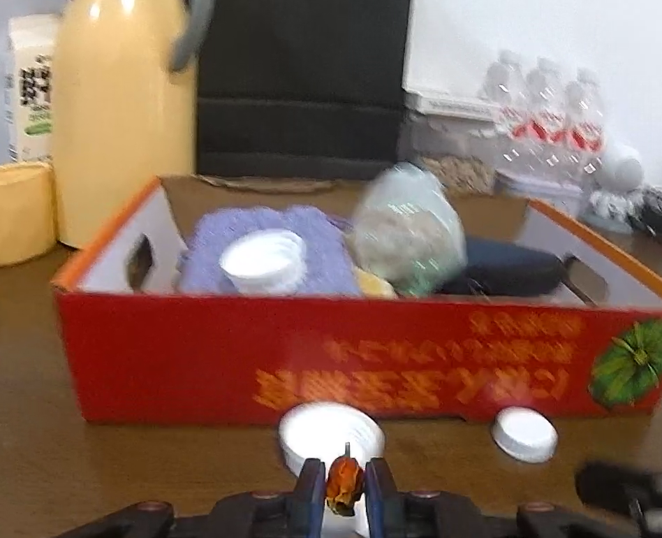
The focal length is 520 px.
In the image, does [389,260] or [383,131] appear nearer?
[389,260]

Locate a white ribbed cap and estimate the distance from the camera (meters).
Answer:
(332,435), 0.208 meters

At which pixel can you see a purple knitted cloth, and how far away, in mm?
[328,253], 278 mm

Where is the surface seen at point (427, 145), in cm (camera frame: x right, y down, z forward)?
(10.7, -14.1, 57.5)

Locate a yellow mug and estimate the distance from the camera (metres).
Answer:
(0, 215), 0.386 metres

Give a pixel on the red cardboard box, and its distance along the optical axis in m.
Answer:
(369, 358), 0.222 m

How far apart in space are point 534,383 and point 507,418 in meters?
0.02

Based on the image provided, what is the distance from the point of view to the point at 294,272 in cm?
25.4

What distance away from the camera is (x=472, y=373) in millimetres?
232

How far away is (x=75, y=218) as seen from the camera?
1.404 ft

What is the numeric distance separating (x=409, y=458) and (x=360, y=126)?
42.4cm

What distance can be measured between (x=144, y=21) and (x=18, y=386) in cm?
30.5

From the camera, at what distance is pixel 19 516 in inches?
6.53

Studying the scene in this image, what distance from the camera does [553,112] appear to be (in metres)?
0.66

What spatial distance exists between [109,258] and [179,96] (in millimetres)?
224

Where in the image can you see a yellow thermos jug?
[126, 83]

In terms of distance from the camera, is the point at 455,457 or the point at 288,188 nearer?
the point at 455,457

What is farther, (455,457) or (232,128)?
(232,128)

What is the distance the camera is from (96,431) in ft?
0.72

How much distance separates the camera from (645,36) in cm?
65.2

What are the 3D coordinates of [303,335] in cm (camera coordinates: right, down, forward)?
(-1.1, 2.7, 21.3)

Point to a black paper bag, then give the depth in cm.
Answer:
(303, 57), 54.1 cm

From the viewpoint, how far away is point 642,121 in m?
0.70
